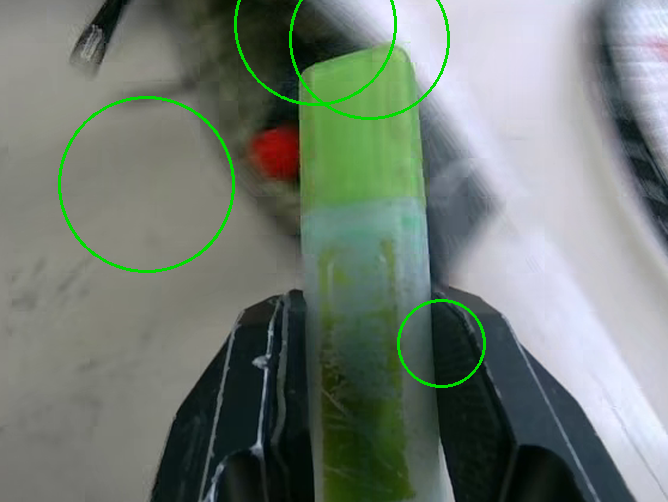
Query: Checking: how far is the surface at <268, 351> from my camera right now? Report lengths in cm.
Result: 7.1cm
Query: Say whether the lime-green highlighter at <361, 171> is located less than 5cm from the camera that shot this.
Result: no
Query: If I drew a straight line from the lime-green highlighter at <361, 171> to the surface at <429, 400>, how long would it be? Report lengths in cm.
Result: 4.4cm
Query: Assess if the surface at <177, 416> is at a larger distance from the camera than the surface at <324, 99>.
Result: no
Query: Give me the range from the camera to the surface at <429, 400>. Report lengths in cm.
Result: 8.3cm
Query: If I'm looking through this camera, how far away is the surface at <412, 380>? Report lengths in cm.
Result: 8.2cm
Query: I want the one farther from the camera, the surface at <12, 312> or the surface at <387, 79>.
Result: the surface at <12, 312>
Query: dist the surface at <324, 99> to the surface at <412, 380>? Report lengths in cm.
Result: 5.8cm
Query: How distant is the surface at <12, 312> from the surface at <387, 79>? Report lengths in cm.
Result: 12.6cm
